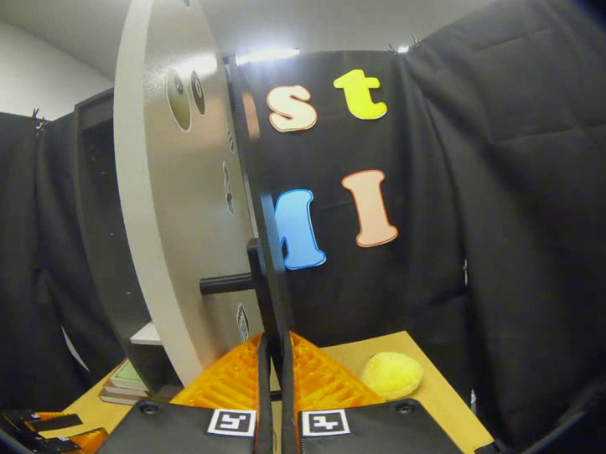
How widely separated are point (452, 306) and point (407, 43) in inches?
54.59

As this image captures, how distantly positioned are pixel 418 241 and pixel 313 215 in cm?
42.5

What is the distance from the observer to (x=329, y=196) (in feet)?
3.121

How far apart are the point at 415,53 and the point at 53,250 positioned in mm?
1677

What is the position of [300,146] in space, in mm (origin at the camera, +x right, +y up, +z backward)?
(-5, 332, -928)

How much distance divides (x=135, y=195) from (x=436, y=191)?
1021 mm

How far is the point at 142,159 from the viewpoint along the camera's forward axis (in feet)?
0.295

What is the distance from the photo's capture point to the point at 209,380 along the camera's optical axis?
0.285 ft

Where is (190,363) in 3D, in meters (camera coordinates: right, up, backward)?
(-0.049, -0.071, -0.099)

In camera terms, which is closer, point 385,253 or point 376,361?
point 376,361

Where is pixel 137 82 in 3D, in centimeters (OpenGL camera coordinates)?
(-7.1, 7.3, -8.5)

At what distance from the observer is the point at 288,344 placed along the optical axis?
0.389 feet

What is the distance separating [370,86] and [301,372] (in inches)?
47.22

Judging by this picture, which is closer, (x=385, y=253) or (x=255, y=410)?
(x=255, y=410)

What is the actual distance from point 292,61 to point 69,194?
1.049 meters

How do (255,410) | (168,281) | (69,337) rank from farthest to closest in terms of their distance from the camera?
(69,337) > (168,281) > (255,410)

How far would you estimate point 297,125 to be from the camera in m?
0.931

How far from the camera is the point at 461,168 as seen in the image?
2.706 ft

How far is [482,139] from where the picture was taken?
71.8cm

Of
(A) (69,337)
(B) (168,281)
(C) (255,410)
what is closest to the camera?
(C) (255,410)

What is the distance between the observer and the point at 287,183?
908mm

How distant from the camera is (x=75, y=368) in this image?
58.2cm

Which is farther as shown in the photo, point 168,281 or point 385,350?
point 385,350
